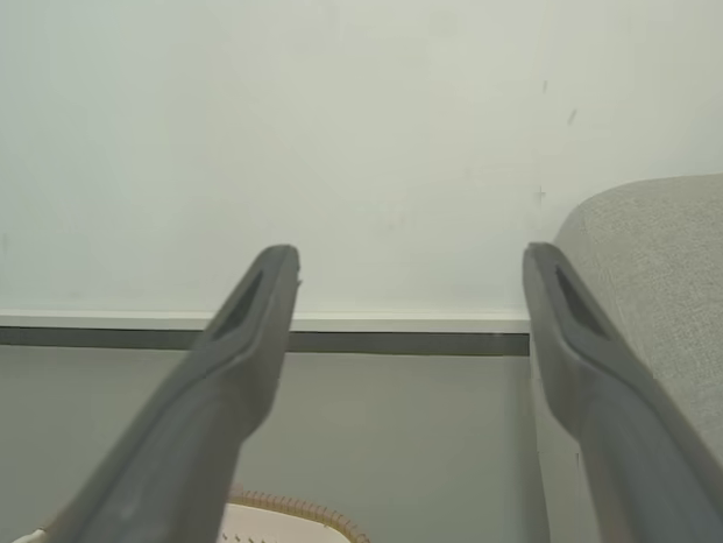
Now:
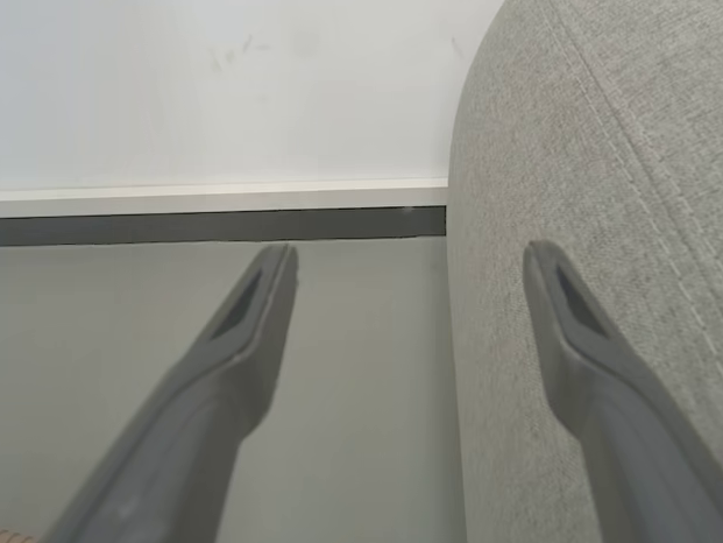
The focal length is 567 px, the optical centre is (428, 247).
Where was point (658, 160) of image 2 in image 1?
[623, 319]
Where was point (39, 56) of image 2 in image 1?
[269, 230]
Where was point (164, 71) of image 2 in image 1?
[346, 241]
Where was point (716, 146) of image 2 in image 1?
[643, 315]
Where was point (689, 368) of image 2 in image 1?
hidden
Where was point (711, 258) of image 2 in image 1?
[636, 354]
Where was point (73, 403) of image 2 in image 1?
[272, 458]
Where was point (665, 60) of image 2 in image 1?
[630, 276]
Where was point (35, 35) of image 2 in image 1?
[271, 218]
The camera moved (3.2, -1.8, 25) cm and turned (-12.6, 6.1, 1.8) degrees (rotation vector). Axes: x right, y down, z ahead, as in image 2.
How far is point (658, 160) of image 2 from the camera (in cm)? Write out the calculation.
Same point in image 1: (623, 319)
Lens distortion: small
Without the rotation = (623, 319) rotated by (12.6, -6.1, -1.8) degrees = (557, 188)
Parallax in x = 557 - 658 = -101 px
Pixels from centre = 557 - 428 = 129 px
Depth = (focal length * move right - pixels from centre * move ahead) / parallax = (567 * 3.2 - 129 * 25) / (-101) = (1814.4 - 3225) / (-101) = -1410.6 / (-101) = 14.0 cm
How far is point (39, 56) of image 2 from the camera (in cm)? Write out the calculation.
Same point in image 1: (269, 230)
Lens distortion: too large to triangulate
Estimated depth: about 47.4 cm
